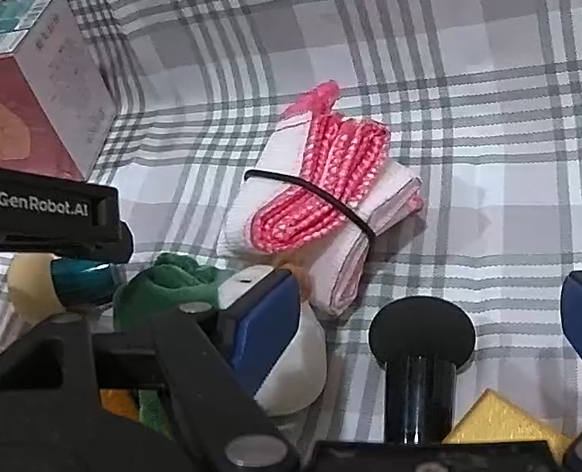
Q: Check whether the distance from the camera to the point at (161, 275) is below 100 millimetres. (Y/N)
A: N
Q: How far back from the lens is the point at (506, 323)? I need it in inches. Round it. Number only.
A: 9
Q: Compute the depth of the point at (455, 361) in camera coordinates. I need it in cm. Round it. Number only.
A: 20
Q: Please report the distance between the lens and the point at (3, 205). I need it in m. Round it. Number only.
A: 0.16
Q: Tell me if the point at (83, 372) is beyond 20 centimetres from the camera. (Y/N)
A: N
